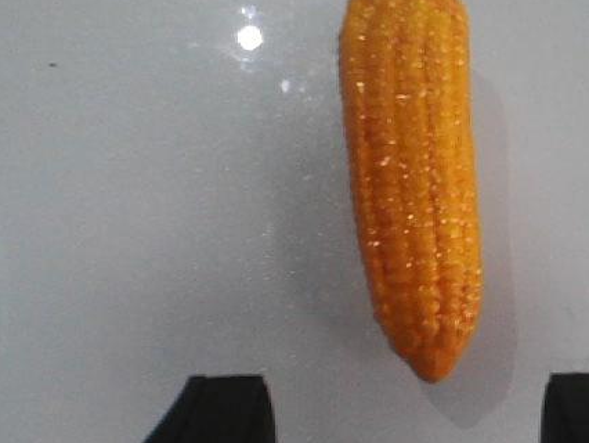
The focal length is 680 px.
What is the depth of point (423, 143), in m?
0.213
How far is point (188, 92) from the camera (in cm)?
27.1
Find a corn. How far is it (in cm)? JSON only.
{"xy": [405, 24], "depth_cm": 22.0}
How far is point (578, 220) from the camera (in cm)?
24.8
